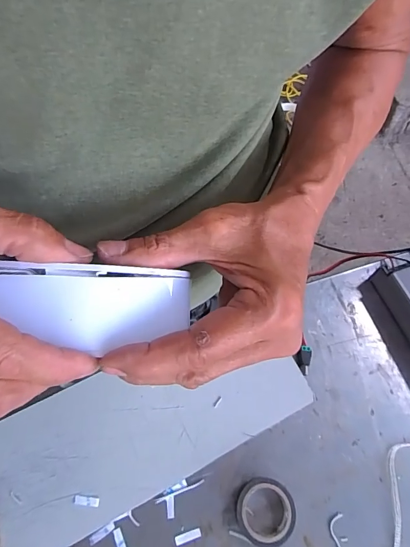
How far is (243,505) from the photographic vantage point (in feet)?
1.269

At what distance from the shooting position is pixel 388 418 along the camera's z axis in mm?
438

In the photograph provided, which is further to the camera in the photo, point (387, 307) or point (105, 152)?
point (387, 307)

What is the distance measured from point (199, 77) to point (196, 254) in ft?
0.306

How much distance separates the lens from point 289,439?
1.395ft

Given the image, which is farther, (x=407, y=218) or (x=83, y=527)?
(x=407, y=218)

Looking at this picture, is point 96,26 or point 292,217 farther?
point 292,217

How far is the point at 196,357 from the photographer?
17.9cm

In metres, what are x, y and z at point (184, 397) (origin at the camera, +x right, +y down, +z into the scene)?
(-0.024, 0.137, 0.433)

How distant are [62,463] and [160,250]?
31.8cm

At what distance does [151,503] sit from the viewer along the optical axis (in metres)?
0.395

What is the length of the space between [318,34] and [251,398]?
14.11 inches

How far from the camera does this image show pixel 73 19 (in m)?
0.151

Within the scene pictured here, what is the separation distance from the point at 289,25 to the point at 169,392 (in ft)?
1.205

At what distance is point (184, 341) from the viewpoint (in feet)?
0.593

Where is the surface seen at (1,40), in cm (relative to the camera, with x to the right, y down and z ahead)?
(-8.4, -9.7, 15.3)

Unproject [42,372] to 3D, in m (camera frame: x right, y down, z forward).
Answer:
(-0.072, 0.043, 0.171)

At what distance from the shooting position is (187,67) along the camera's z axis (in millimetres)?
188

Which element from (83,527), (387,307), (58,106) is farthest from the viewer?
(387,307)

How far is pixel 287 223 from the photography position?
0.709 feet

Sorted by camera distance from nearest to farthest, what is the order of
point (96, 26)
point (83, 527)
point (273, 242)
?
point (96, 26) < point (273, 242) < point (83, 527)

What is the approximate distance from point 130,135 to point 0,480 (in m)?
0.376
